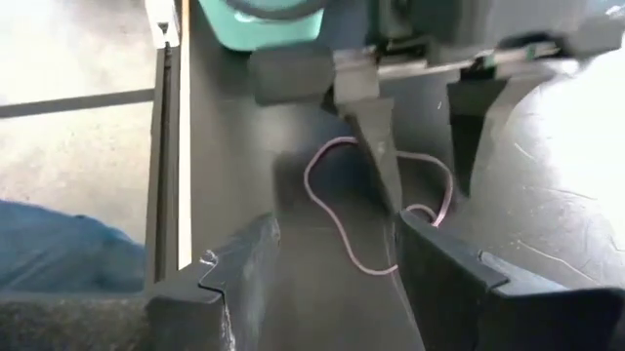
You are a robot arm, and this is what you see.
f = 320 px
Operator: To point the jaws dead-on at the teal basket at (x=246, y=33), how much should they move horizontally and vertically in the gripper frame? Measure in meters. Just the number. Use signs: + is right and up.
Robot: (-0.062, 0.072)
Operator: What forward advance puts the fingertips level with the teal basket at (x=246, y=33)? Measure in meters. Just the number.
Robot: 0.176
